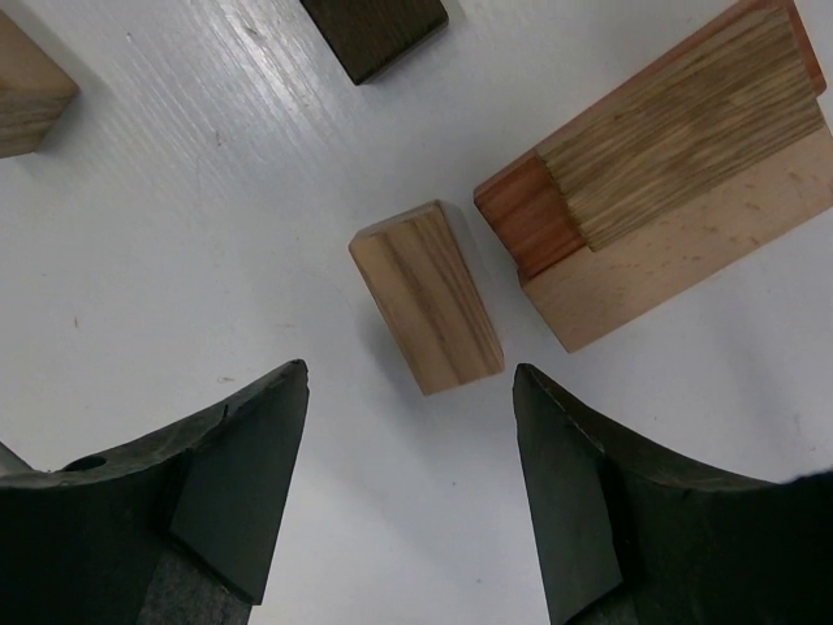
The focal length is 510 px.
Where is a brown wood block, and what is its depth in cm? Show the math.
Position in the image: (409, 259)
Edges: (391, 219), (461, 384)
Span in the image = √((461 - 391)² + (384 - 219)²) = 179 px
Physical span ≈ 5.9 cm
Depth = focal length × physical span / span in the image = 510 × 5.9 / 179 = 16.8 cm
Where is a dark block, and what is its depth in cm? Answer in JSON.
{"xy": [368, 33], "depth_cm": 12.8}
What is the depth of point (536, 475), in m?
0.12
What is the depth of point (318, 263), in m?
0.17
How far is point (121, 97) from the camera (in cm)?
15.3
